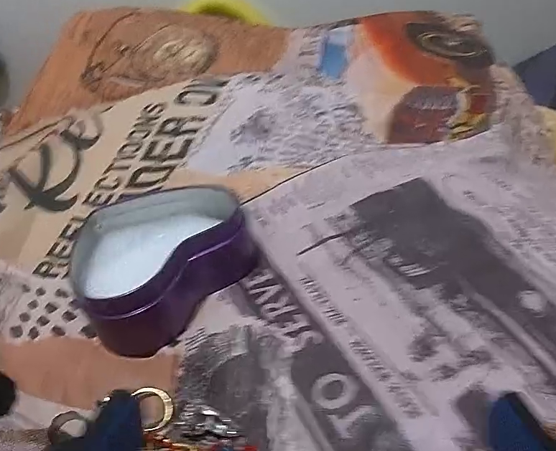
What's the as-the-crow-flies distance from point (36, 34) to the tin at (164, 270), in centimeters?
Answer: I'd say 166.0 cm.
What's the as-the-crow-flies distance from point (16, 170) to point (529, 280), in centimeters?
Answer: I'd say 39.5 cm.
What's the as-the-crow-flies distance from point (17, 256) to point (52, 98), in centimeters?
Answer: I'd say 42.2 cm.
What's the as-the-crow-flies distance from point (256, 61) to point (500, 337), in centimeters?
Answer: I'd say 54.4 cm.
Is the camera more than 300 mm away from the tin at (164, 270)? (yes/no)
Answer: no
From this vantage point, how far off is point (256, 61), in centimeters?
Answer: The camera is 61.3 cm from point (256, 61).
